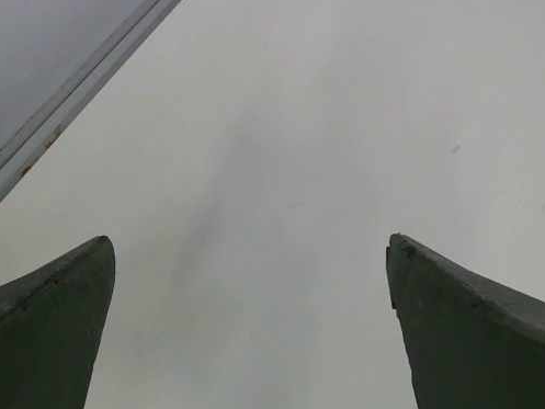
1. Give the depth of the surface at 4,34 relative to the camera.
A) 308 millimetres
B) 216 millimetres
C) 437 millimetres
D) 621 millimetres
A
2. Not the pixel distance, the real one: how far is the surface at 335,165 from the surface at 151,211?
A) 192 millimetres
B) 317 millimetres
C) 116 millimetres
C
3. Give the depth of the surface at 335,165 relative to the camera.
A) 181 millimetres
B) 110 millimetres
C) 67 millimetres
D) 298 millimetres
D
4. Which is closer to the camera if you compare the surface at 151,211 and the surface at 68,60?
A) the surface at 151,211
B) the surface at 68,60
A
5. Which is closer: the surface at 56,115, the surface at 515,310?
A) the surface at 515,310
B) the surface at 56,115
A
